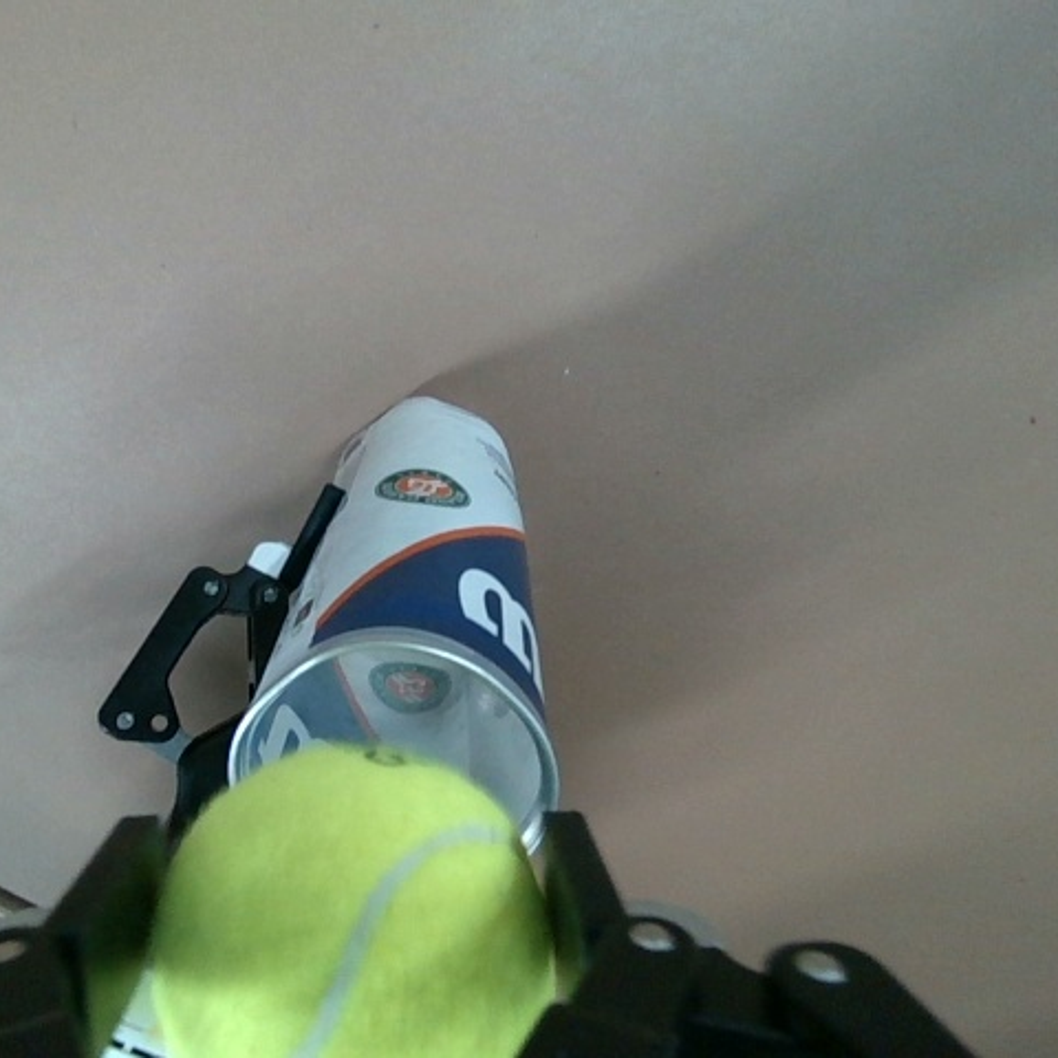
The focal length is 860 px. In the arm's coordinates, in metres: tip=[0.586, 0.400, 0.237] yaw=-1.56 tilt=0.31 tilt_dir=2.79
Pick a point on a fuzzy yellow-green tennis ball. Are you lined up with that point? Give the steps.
Fuzzy yellow-green tennis ball: pixel (351, 909)
Spot straight below the gripper: (373, 749)
Offset right in the picture: about 0.005 m (measured in the arm's xy plane; from this camera angle, the point appears left of the landing spot)
Offset up in the picture: about 0.018 m (measured in the arm's xy plane; from this camera angle, the point appears below the landing spot)
Picture right, in the arm's axes = (cos(yaw), sin(yaw)) = (cos(-1.56), sin(-1.56)) = (0.011, -1.000)
Picture up, in the arm's axes = (-sin(yaw), cos(yaw)) = (1.000, 0.011)
Move = offset right * picture right + offset up * picture up = 0.005 * (0.011, -1.000) + 0.018 * (1.000, 0.011) = (0.018, -0.005) m
New position = tip + move = (0.586, 0.400) + (0.018, -0.005) = (0.604, 0.395) m
Distance to move = sqrt(0.018^2 + (-0.005)^2) = 0.019 m
Lined up (within 0.02 m)? 0.019 < 0.02, so yes
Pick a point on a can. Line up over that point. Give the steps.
Can: pixel (406, 649)
Spot straight below the gripper: (373, 749)
Offset right in the picture: about 0.007 m
Offset up in the picture: about 0.025 m
Picture right, in the arm's axes = (cos(yaw), sin(yaw)) = (cos(-1.56), sin(-1.56)) = (0.011, -1.000)
Picture up, in the arm's axes = (-sin(yaw), cos(yaw)) = (1.000, 0.011)
Move = offset right * picture right + offset up * picture up = 0.007 * (0.011, -1.000) + 0.025 * (1.000, 0.011) = (0.025, -0.007) m
New position = tip + move = (0.586, 0.400) + (0.025, -0.007) = (0.611, 0.393) m
Distance to move = sqrt(0.025^2 + (-0.007)^2) = 0.026 m
Lined up before the move (within 0.02 m)? 0.026 >= 0.02, so no
